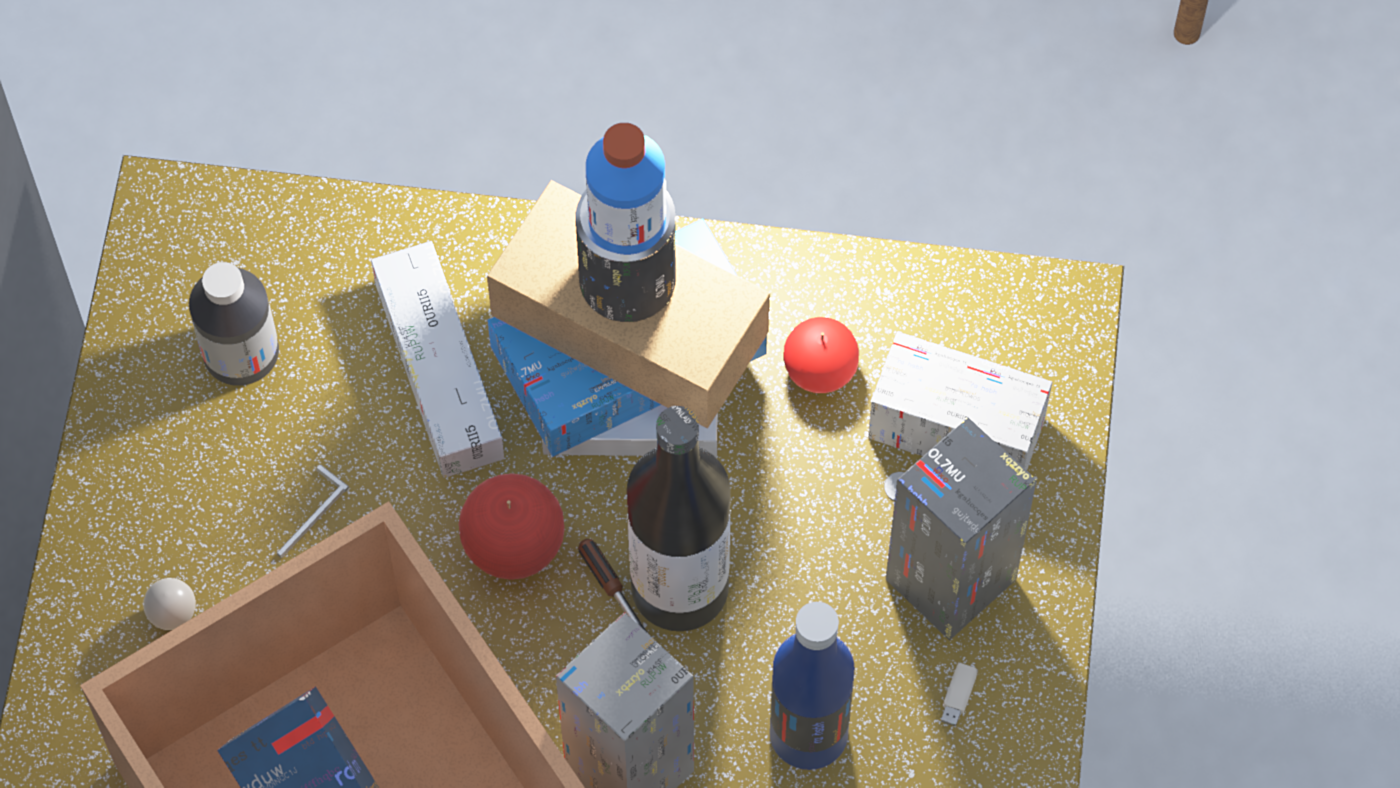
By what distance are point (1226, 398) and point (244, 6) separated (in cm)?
108.5

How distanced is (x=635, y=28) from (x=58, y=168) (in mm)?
606

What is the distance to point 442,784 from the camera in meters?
2.82

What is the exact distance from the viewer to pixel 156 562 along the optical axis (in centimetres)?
290.3

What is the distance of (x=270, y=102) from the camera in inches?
149.98

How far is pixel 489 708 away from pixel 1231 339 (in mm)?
1190

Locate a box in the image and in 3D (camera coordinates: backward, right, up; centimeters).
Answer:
(642,353), at (-281.2, -4.3, 3.1)

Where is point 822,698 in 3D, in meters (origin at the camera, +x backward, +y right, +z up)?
(-2.700, 0.089, -0.220)

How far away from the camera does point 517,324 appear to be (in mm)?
2889

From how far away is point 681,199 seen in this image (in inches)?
148.10

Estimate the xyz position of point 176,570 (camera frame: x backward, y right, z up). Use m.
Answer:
(-2.900, -0.407, -0.137)

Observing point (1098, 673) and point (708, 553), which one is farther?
point (1098, 673)

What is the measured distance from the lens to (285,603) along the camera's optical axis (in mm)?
2749

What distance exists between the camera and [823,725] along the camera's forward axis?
2.75 metres

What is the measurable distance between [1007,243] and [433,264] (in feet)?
3.07

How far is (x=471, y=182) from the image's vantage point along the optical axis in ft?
12.37

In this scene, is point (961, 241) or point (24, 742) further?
point (961, 241)

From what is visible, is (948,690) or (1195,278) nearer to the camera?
(948,690)
